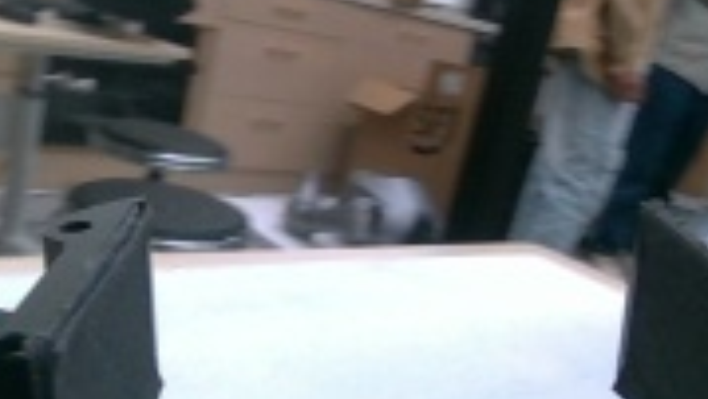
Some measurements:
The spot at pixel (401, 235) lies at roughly 2.75 m from the camera.
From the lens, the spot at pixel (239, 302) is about 0.53 m away.
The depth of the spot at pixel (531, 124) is 1.68 m.
